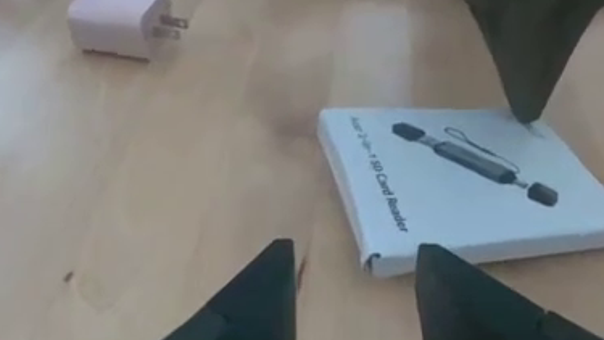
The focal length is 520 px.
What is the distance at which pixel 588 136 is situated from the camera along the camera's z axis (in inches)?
10.68

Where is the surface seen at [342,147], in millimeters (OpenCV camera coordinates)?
(18, -10, 231)

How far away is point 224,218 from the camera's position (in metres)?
0.22

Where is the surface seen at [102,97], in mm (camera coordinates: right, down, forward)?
(-104, -37, 279)

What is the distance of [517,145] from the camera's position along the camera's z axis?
238 millimetres

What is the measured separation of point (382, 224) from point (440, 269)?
11.0cm

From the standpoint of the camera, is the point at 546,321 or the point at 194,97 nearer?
the point at 546,321

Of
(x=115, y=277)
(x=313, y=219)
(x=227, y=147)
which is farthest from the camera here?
(x=227, y=147)

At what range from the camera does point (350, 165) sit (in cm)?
22.3

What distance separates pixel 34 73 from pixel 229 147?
12.3 cm

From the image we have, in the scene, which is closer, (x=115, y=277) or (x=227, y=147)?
(x=115, y=277)

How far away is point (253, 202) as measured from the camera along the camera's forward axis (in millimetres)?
230

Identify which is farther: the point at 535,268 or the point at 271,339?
the point at 535,268

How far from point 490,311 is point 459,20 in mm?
312

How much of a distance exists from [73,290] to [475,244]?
0.500 ft

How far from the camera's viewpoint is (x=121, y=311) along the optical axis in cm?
19.1

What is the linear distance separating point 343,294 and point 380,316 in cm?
1.6

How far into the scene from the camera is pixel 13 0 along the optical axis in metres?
0.34

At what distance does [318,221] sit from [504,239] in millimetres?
76

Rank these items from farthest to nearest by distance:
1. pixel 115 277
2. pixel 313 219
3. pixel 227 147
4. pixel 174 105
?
pixel 174 105, pixel 227 147, pixel 313 219, pixel 115 277

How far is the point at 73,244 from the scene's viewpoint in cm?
21.2

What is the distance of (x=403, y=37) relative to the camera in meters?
0.33

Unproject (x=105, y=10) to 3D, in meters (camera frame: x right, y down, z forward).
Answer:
(-0.105, -0.085, 0.289)
